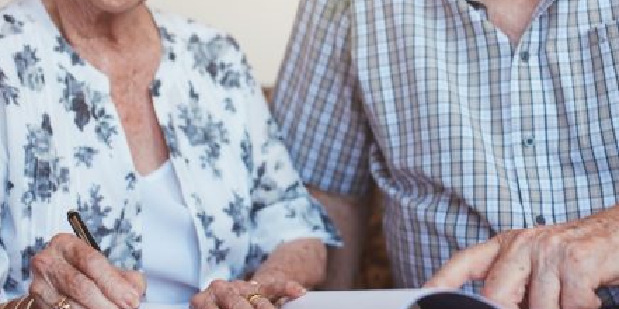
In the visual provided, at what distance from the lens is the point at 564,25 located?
5.72 feet

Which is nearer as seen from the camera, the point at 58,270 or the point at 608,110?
the point at 58,270

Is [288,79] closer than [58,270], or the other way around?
[58,270]

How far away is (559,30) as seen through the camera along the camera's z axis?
1.74m

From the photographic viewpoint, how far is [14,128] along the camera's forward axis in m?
1.64

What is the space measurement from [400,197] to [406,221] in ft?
0.14

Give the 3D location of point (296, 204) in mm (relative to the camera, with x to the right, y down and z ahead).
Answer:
(-20, 81, 1911)

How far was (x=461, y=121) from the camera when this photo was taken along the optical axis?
1776 mm

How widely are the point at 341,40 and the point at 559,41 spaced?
1.27ft

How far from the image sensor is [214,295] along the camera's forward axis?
1.37 meters

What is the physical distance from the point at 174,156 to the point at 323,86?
1.05ft

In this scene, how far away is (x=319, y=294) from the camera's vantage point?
1.22 m

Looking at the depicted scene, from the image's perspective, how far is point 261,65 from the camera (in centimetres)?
249

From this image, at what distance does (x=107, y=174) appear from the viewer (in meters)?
1.72

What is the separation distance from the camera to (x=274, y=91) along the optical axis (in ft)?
6.77

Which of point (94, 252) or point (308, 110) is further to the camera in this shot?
point (308, 110)

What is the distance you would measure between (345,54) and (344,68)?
0.08 ft

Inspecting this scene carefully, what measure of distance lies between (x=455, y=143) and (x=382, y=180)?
192mm

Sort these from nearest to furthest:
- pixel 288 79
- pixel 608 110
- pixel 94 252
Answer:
1. pixel 94 252
2. pixel 608 110
3. pixel 288 79

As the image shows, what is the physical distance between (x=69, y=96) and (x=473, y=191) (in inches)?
24.0

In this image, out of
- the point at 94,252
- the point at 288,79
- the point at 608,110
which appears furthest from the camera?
the point at 288,79

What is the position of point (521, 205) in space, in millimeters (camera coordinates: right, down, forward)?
(316, 77, 1733)

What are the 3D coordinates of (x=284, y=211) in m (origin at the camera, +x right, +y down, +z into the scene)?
(-0.04, 0.09, 1.89)
